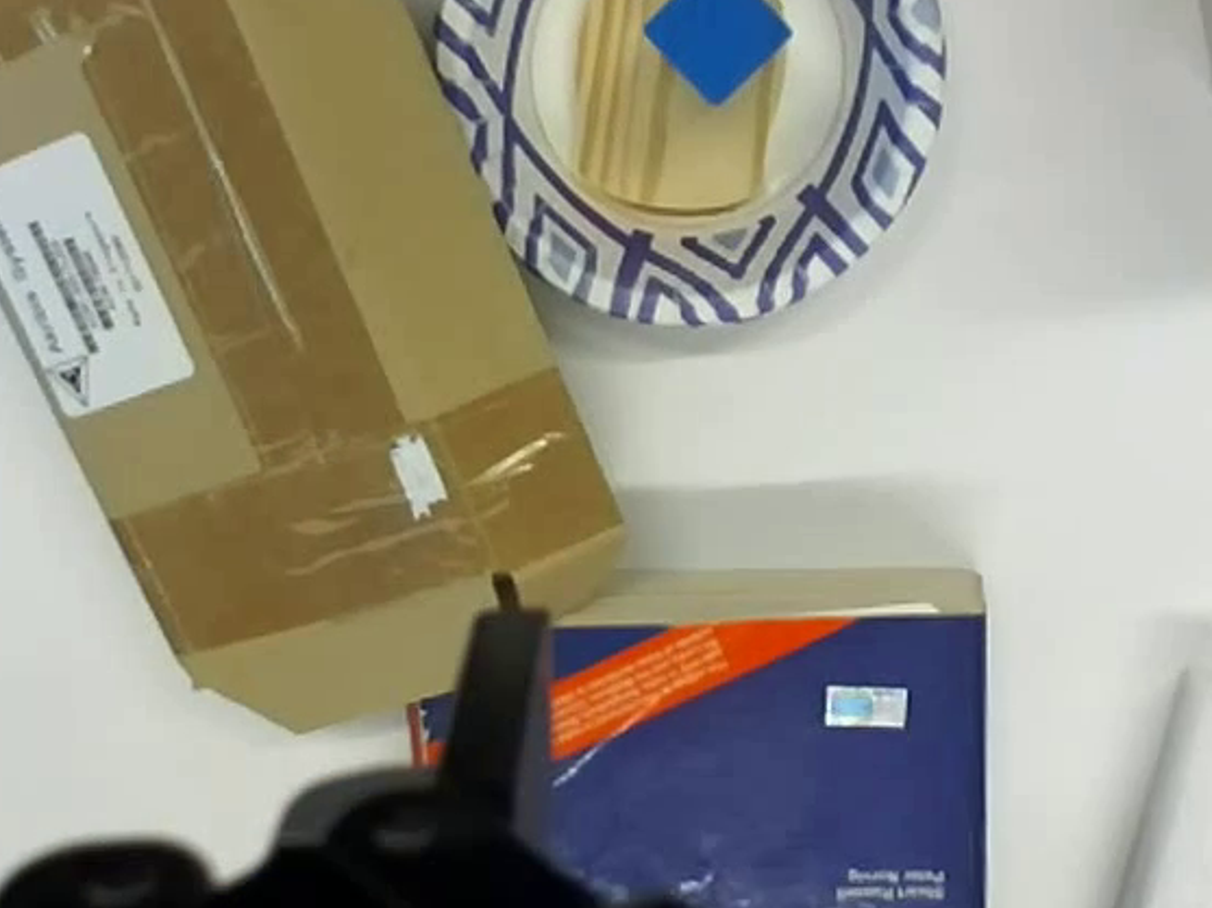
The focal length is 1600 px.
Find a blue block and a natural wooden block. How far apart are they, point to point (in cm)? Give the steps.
Blue block: at (716, 31), depth ≈ 49.1 cm
Natural wooden block: at (669, 151), depth ≈ 50.5 cm
Offset across the image ≈ 3.7 cm
Depth offset = 50.5 - 49.1 = 1.4 cm
Total distance = √(offset across the image² + depth offset²) = √(3.7² + 1.4²) = 4.0 cm
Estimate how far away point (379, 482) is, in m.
0.48
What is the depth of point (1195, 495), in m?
0.54
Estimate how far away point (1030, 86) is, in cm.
50.5
